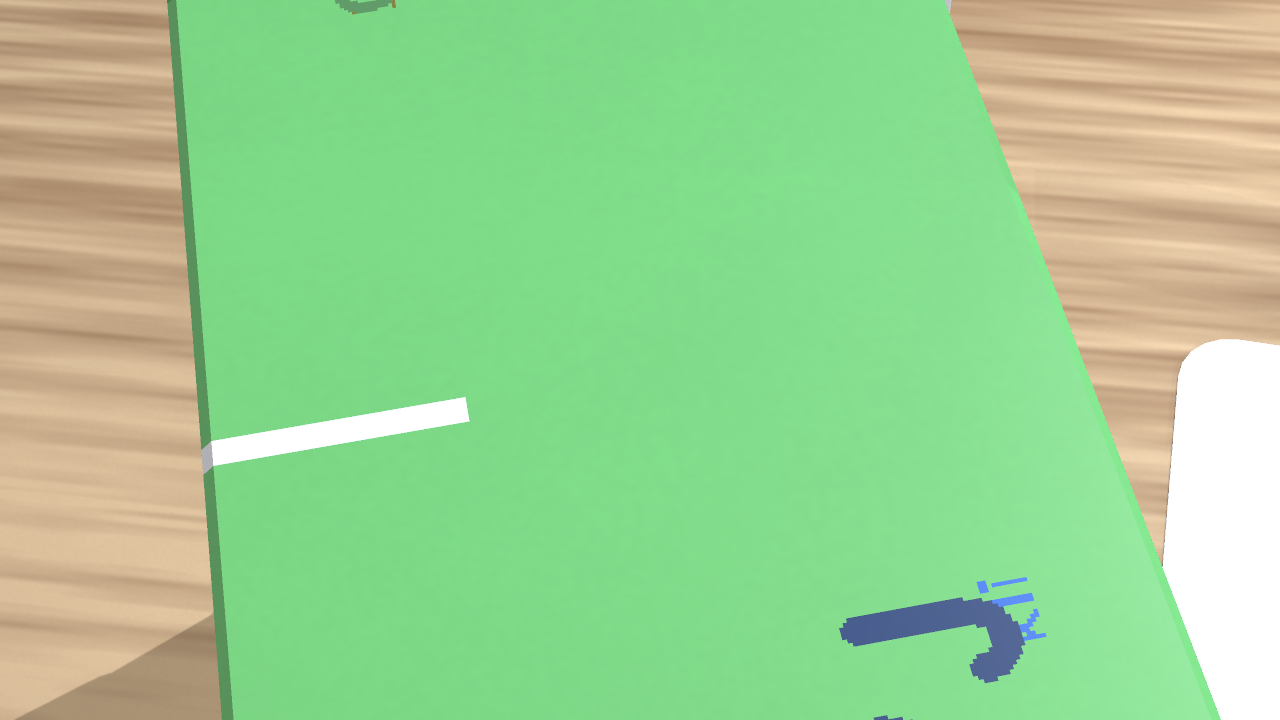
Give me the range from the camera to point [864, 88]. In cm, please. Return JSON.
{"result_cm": 14.7}
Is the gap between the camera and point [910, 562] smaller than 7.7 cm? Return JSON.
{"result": false}
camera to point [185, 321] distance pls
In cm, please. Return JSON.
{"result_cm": 48.4}
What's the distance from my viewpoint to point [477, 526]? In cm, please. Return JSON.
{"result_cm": 12.7}
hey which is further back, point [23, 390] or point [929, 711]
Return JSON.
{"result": "point [23, 390]"}
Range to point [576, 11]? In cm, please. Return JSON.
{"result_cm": 15.3}
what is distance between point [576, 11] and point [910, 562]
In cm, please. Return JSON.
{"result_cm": 5.1}
